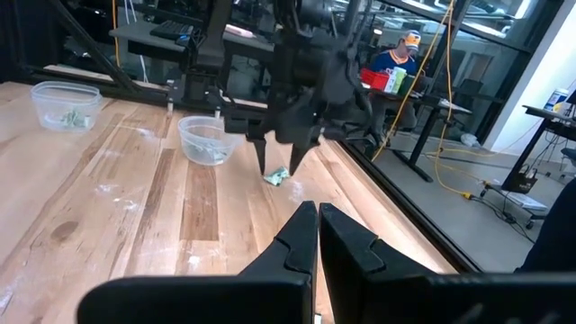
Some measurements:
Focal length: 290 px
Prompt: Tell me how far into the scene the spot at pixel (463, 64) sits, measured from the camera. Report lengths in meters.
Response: 3.850 meters

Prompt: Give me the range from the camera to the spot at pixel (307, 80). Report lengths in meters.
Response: 0.363 meters

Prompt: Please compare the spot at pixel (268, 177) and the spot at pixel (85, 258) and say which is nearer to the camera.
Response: The spot at pixel (85, 258)

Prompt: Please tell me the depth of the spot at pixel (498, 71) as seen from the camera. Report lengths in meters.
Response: 3.892 meters

